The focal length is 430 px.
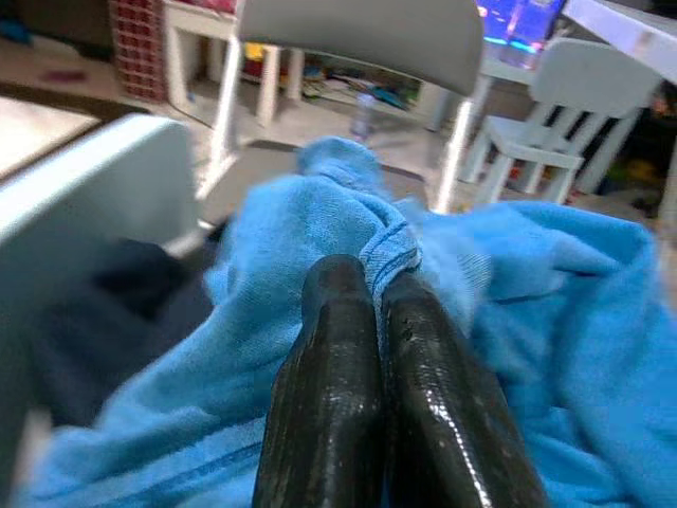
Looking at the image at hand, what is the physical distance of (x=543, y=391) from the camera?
157 mm

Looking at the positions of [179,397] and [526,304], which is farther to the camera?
[526,304]

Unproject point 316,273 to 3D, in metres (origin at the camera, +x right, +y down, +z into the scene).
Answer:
(-0.005, 0.004, 0.088)

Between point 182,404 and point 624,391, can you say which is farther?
point 624,391

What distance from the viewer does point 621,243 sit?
17.6 centimetres

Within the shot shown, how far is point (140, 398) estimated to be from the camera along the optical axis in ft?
0.366

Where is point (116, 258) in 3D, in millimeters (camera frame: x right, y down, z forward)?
(-127, 3, 240)

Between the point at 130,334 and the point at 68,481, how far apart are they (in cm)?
9.1

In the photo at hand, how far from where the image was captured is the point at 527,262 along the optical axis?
0.483ft

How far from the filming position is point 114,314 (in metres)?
0.201

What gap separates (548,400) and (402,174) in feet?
2.430

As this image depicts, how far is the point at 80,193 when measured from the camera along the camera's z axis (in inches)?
9.47

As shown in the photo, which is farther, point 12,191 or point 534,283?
point 12,191

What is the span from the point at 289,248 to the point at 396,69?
726mm

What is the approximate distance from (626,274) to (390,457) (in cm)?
15.0

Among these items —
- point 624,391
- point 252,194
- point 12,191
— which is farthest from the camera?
point 12,191

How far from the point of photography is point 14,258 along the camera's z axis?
7.87 inches

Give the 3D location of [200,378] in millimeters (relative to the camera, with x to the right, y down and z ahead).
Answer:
(-35, 31, 106)

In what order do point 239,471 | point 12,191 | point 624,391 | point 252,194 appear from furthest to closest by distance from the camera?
point 12,191, point 624,391, point 252,194, point 239,471

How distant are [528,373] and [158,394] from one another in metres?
0.123

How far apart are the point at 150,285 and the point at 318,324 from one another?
193 mm

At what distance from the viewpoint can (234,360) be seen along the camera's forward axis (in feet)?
0.346

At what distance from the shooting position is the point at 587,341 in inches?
6.23
